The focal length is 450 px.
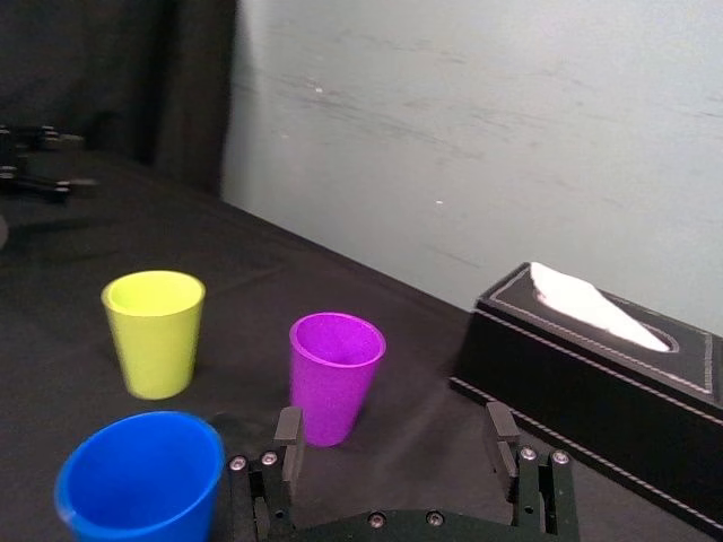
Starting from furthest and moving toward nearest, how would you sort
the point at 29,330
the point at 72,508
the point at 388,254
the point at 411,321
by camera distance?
the point at 388,254
the point at 411,321
the point at 29,330
the point at 72,508

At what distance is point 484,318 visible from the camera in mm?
366

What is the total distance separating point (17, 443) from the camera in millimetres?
282

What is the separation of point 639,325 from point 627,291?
1.169ft

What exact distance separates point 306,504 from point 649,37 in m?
0.672

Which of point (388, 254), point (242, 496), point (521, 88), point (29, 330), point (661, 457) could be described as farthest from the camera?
point (388, 254)

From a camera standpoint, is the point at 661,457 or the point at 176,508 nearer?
the point at 176,508

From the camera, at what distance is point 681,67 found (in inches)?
21.97

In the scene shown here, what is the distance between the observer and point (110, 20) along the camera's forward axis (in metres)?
0.765

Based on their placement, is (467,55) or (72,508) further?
(467,55)

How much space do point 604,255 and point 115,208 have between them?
727 mm

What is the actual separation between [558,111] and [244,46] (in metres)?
0.695

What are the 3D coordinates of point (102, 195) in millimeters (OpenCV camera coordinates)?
(-403, -126, 675)

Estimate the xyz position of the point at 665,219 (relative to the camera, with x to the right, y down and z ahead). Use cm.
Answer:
(41.6, -8.1, 61.2)

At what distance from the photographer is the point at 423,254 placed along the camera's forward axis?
85.4 centimetres

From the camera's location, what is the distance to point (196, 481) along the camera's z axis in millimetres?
230

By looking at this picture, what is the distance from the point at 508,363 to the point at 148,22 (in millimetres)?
863

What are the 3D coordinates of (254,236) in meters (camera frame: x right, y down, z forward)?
(-0.158, -0.059, 0.634)

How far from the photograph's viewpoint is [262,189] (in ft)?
3.506

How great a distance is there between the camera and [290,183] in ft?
3.306

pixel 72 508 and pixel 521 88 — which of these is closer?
pixel 72 508

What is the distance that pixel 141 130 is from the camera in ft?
2.956

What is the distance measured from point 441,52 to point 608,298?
52.2cm
